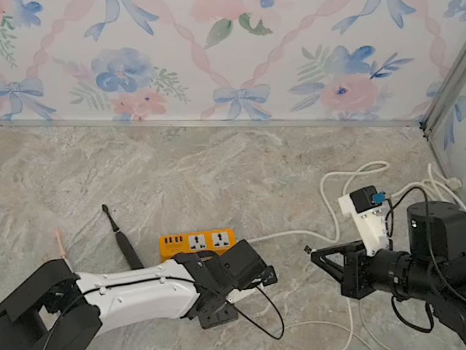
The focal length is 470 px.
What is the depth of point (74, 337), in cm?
45.6
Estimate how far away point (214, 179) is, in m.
1.121
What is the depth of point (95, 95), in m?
1.199
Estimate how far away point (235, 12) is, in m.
1.024
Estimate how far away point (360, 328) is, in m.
0.897
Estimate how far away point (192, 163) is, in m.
1.151
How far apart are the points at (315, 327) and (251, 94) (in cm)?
58.5
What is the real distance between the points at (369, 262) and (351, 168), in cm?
54.2
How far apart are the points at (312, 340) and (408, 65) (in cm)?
69.1
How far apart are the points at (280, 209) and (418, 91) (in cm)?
49.2
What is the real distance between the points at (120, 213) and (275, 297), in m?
0.378
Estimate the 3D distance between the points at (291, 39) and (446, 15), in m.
0.331
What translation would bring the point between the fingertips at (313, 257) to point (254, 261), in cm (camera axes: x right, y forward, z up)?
-9.8, -3.3, 0.0
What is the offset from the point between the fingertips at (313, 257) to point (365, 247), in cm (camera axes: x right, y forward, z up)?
4.4, -9.1, 3.0
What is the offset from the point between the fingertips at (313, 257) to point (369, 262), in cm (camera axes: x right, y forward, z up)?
4.9, -9.4, 0.9
